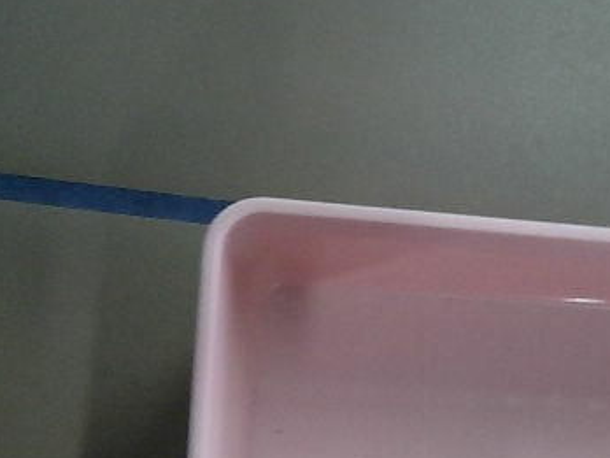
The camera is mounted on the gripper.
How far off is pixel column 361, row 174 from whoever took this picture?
Around 32.8 centimetres.
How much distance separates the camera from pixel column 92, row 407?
31.1 centimetres.
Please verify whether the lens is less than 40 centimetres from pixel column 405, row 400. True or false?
true
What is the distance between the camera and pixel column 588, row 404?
Depth: 31.0 centimetres.
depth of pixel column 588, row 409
About 31.0 centimetres from the camera.
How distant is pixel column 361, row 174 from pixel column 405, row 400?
Approximately 9.1 centimetres.
